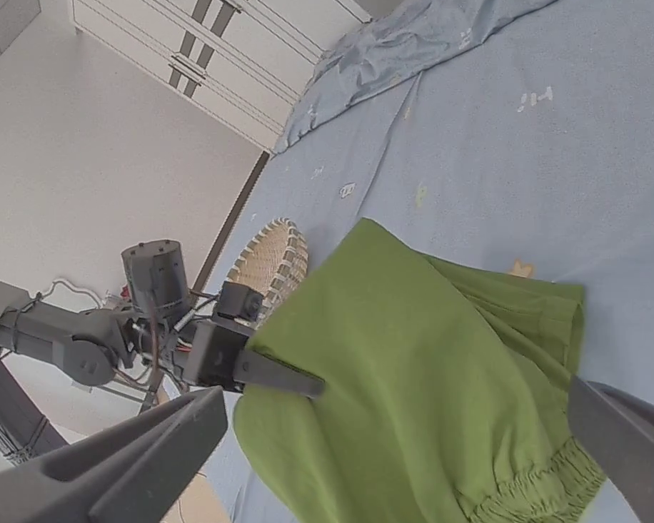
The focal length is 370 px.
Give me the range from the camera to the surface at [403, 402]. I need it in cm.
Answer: 23.7 cm
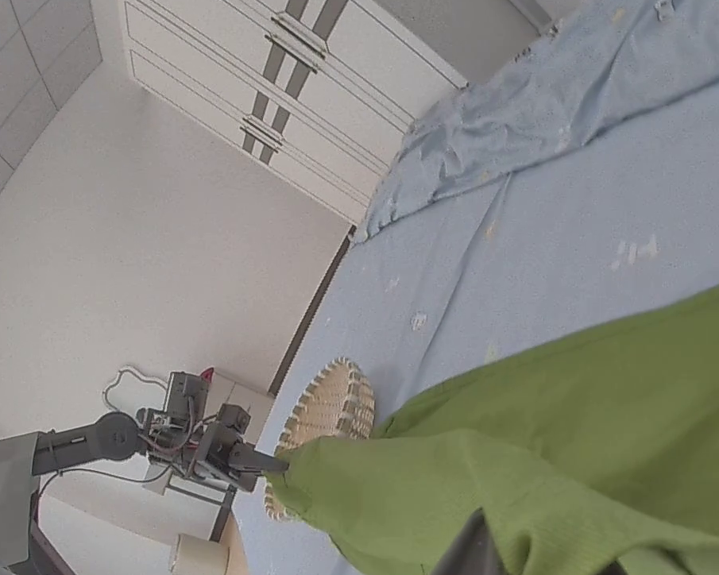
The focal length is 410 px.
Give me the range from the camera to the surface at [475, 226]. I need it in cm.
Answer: 66.9 cm
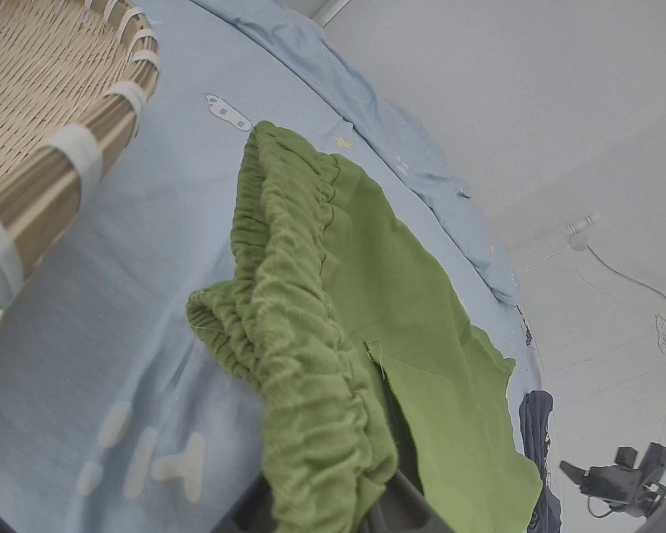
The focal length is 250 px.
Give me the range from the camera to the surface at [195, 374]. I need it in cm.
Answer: 8.9 cm
